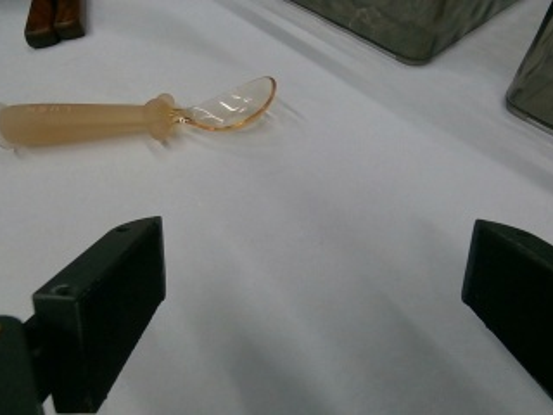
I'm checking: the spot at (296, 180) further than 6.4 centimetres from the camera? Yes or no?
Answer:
Yes
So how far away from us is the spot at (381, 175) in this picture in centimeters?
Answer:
~15.4 centimetres
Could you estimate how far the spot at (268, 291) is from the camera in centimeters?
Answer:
~12.9 centimetres
